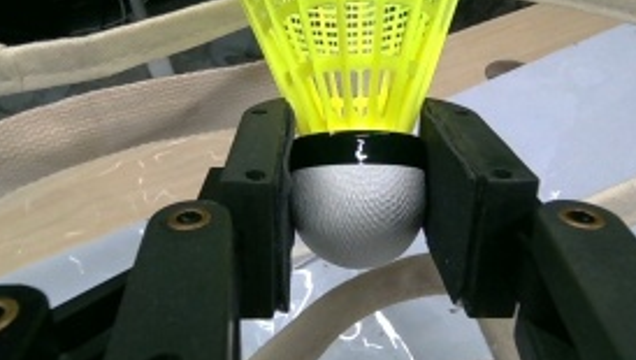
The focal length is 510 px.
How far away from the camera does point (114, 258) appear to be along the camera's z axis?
32.4 centimetres

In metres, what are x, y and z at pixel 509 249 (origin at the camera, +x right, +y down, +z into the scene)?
(0.030, 0.011, 0.080)

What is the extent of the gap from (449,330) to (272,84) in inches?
7.08

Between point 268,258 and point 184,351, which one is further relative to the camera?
point 268,258

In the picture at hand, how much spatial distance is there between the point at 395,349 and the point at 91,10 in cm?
178.5

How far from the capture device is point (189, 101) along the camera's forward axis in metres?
0.182

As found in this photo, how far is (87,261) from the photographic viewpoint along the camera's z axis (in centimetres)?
32.6

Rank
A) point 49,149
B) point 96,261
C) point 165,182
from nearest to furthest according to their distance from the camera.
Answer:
point 49,149, point 96,261, point 165,182

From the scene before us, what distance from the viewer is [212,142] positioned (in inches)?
15.74

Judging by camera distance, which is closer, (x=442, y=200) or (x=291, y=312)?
(x=442, y=200)

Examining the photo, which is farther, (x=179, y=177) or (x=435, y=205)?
(x=179, y=177)

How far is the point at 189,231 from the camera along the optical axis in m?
0.071

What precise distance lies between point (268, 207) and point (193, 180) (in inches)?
12.07

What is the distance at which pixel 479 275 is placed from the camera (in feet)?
0.265

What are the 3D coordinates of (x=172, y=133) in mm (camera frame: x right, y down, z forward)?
(-55, -18, 190)

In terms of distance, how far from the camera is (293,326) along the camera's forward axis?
0.353 ft

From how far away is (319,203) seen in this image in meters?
0.093

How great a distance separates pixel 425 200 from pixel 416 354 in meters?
0.202

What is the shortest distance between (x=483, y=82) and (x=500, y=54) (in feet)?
0.244

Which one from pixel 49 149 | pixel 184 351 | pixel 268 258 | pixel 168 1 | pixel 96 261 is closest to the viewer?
pixel 184 351

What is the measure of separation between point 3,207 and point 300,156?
35.0cm

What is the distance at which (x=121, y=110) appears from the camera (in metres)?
0.180

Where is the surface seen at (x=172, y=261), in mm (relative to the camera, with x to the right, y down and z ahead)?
(-19, 10, 66)
